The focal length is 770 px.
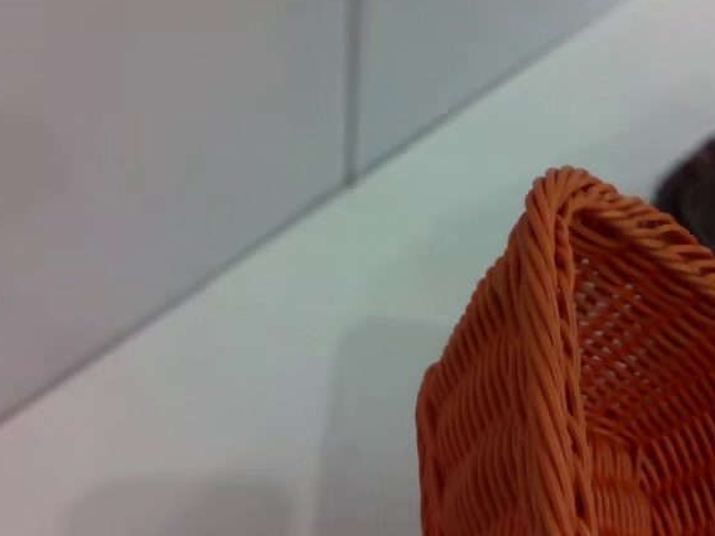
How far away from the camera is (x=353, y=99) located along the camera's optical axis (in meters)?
0.477

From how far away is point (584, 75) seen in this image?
2.069 feet

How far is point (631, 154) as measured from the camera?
578mm

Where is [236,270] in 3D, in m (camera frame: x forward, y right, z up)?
(0.531, -0.084, -0.002)

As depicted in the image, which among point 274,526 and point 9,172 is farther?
point 274,526

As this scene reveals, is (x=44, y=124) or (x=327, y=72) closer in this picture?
(x=44, y=124)

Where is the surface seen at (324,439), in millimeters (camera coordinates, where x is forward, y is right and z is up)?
(464, -20, -103)

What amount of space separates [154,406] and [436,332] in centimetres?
18.3

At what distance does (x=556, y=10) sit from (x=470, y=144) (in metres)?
0.117

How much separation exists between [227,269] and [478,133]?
0.226m

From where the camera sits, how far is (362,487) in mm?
447

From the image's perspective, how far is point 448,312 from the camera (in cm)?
50.5

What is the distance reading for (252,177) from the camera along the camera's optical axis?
468mm

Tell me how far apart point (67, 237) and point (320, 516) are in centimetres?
20.7

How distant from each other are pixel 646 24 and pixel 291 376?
44.1cm

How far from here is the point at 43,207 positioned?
0.372 meters

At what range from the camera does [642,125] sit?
0.593m

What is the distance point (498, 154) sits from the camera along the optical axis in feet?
1.943

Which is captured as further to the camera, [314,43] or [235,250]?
[235,250]

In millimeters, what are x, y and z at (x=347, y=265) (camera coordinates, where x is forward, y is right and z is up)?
(538, -7, 2)
